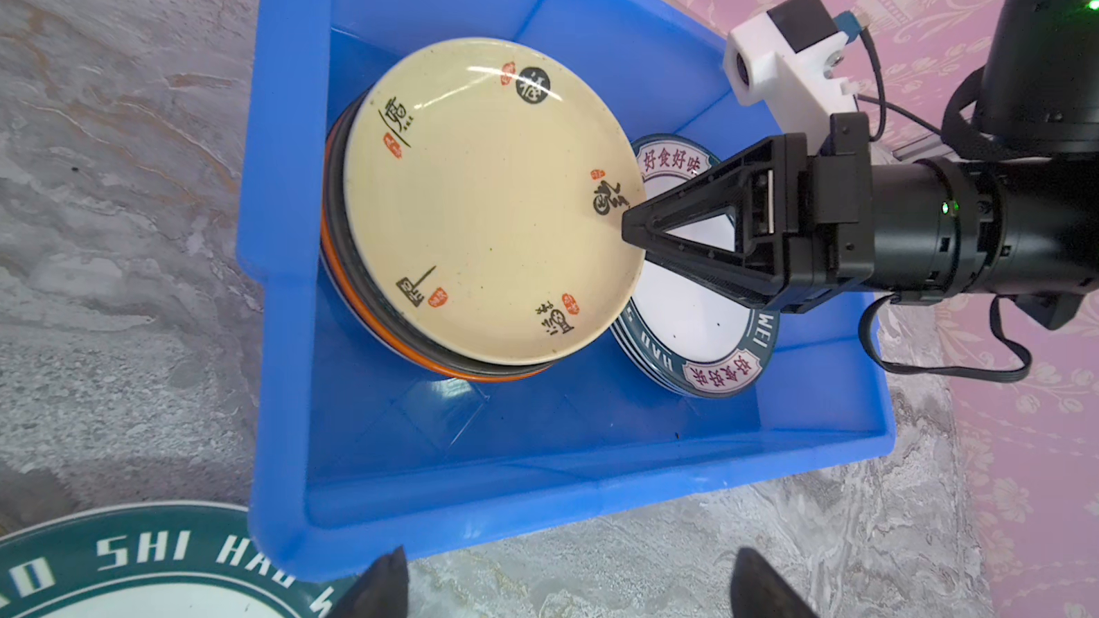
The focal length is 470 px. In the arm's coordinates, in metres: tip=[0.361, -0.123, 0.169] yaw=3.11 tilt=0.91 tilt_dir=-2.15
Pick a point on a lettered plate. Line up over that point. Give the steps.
Lettered plate: at (120, 617)
Spot straight below the gripper: (454, 535)
Offset right in the image ≈ -0.083 m
Offset up in the image ≈ -0.029 m
Image right, in the arm's axes = (cos(yaw), sin(yaw)) = (cos(3.11), sin(3.11)) = (-1.000, 0.032)
Image up, in the arm's axes = (-sin(yaw), cos(yaw)) = (-0.032, -1.000)
Move = offset right * image right + offset up * image up = -0.083 * (-1.000, 0.032) + (-0.029) * (-0.032, -1.000) = (0.084, 0.026) m
Target = tip + move = (0.361, -0.123) + (0.084, 0.026) = (0.445, -0.097) m
Length of the move = sqrt(0.084^2 + 0.026^2) = 0.088 m
Lined up already (within 0.02 m)? 0.088 >= 0.02, so no
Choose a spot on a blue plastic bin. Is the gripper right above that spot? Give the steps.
Blue plastic bin: at (397, 456)
Spot straight below the gripper: (454, 535)
Offset right in the image ≈ 0.006 m, ignoring height (the point only appears left of the landing spot because of the viewpoint)
Offset up in the image ≈ 0.021 m
Image right, in the arm's axes = (cos(yaw), sin(yaw)) = (cos(3.11), sin(3.11)) = (-1.000, 0.032)
Image up, in the arm's axes = (-sin(yaw), cos(yaw)) = (-0.032, -1.000)
Move = offset right * image right + offset up * image up = 0.006 * (-1.000, 0.032) + 0.021 * (-0.032, -1.000) = (-0.007, -0.021) m
Target = tip + move = (0.361, -0.123) + (-0.007, -0.021) = (0.354, -0.144) m
Length of the move = sqrt((-0.007)^2 + (-0.021)^2) = 0.022 m
Lined up (within 0.02 m)? 0.022 >= 0.02, so no
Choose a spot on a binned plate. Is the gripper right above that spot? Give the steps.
Binned plate: at (494, 181)
Spot straight below the gripper: (454, 535)
Offset right in the image ≈ 0.031 m
Offset up in the image ≈ 0.148 m
Image right, in the arm's axes = (cos(yaw), sin(yaw)) = (cos(3.11), sin(3.11)) = (-1.000, 0.032)
Image up, in the arm's axes = (-sin(yaw), cos(yaw)) = (-0.032, -1.000)
Move = offset right * image right + offset up * image up = 0.031 * (-1.000, 0.032) + 0.148 * (-0.032, -1.000) = (-0.036, -0.147) m
Target = tip + move = (0.361, -0.123) + (-0.036, -0.147) = (0.325, -0.270) m
Length of the move = sqrt((-0.036)^2 + (-0.147)^2) = 0.151 m
Lined up (within 0.02 m)? 0.151 >= 0.02, so no
